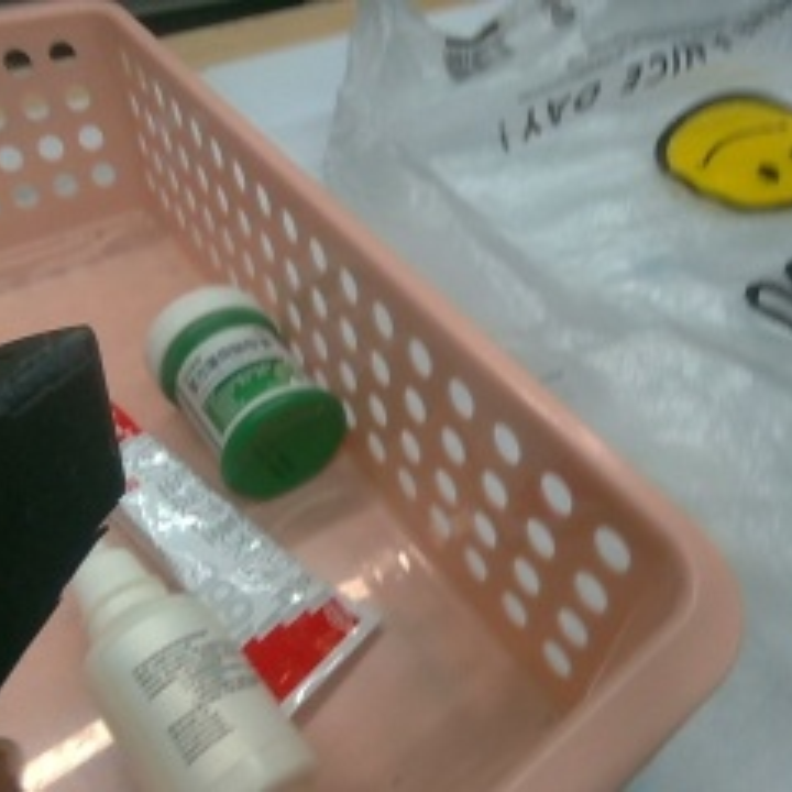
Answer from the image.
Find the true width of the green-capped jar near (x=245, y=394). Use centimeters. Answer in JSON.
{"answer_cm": 3.5}

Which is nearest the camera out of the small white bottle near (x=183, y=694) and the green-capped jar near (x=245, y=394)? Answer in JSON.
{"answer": "small white bottle"}

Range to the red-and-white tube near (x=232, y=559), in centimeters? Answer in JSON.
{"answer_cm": 18.8}

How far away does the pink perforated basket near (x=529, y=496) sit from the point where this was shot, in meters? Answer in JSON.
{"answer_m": 0.148}

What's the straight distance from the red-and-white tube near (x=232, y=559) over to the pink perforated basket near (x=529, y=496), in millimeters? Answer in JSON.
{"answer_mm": 86}

